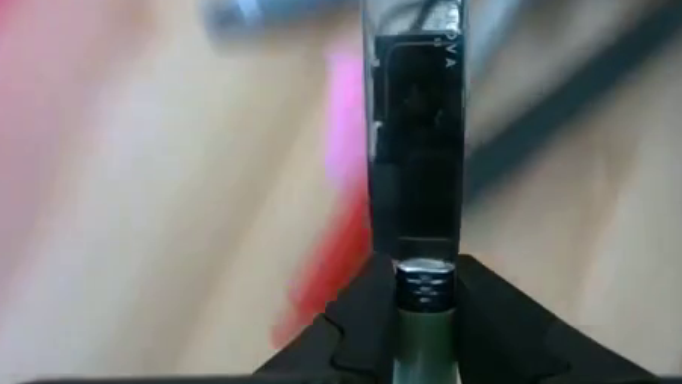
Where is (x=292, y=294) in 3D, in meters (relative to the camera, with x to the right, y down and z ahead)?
(-0.020, 0.044, 0.212)

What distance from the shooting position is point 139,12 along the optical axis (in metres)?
0.26

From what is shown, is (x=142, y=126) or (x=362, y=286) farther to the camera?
(x=142, y=126)

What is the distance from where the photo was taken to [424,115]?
8.7cm

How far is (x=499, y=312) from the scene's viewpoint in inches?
2.95

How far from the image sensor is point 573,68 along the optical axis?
0.21m

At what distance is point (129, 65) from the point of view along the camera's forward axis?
0.25 m

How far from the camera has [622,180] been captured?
0.19 meters

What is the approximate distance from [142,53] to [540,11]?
193 mm

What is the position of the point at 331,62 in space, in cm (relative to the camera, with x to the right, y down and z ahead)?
(-0.4, -6.0, 23.0)

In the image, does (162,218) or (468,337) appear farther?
(162,218)

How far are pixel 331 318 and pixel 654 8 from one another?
216 millimetres

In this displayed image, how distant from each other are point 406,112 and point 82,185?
0.20 meters

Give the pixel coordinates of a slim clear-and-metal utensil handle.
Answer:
[415, 141]

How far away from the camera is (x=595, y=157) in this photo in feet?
0.65

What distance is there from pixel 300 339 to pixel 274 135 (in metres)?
0.17

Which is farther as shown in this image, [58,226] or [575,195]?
[58,226]

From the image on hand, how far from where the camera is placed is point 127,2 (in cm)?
25.9
